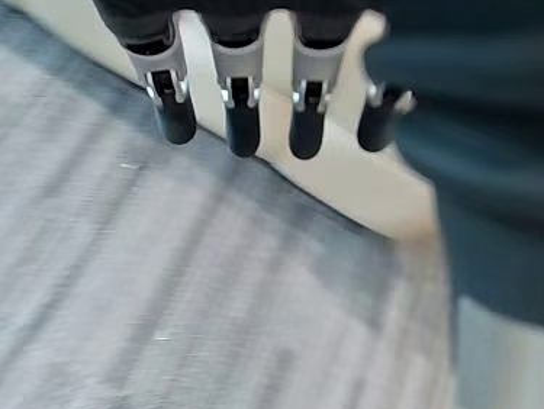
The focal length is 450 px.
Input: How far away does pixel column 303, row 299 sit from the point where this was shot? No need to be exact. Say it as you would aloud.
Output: Sixty-four centimetres
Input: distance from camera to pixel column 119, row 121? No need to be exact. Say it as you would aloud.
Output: Sixty-eight centimetres
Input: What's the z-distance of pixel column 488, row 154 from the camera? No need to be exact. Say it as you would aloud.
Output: Six centimetres
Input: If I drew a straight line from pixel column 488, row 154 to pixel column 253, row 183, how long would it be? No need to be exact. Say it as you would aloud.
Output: Sixty-three centimetres
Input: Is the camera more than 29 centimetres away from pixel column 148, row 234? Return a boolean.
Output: True
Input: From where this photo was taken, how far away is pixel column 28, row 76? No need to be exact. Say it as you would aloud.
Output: Sixty-seven centimetres
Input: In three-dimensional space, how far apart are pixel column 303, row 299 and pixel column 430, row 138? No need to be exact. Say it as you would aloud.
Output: Sixty centimetres
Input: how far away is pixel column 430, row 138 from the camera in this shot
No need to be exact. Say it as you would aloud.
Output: Six centimetres
